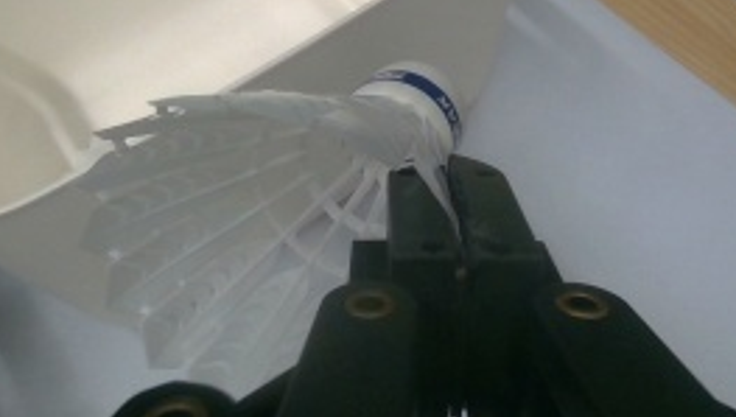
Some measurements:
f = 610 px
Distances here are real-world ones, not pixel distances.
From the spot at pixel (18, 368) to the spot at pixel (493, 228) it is 11.1 inches.
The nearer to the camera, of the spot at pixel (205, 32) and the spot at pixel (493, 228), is the spot at pixel (493, 228).
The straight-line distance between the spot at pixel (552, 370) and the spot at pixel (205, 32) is 13.9 inches.
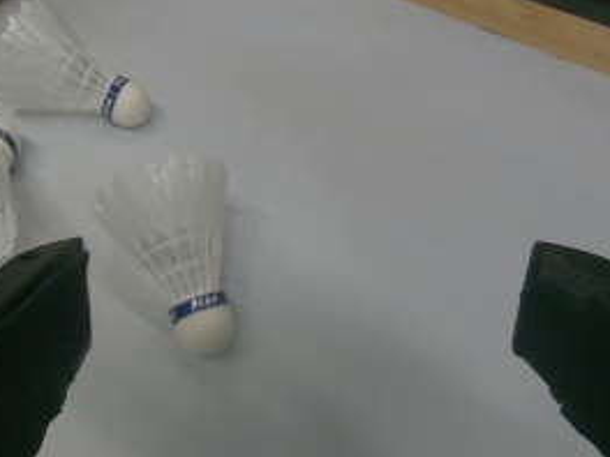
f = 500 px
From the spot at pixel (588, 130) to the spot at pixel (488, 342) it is 6.8 inches.
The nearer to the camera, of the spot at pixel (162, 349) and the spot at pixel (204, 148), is the spot at pixel (162, 349).
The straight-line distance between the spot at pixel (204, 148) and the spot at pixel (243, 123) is 1.2 inches.
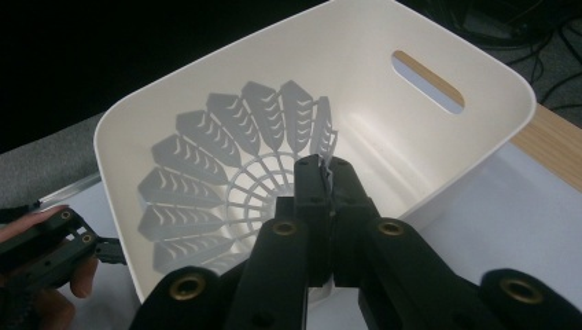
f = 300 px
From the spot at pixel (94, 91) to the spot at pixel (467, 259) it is 50.0 inches.
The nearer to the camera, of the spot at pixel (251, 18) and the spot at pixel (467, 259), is the spot at pixel (467, 259).
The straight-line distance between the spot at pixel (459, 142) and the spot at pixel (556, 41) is 61.4 inches.
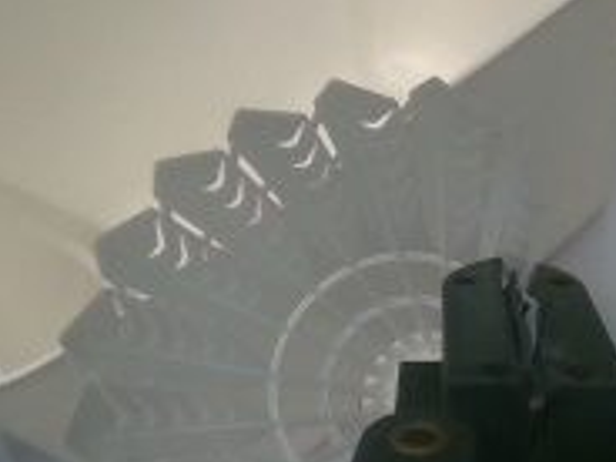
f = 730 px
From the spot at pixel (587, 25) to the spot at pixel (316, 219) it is 4.3 inches.
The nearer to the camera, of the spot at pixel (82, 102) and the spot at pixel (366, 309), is the spot at pixel (366, 309).
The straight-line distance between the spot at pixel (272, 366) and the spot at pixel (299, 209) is 1.4 inches.
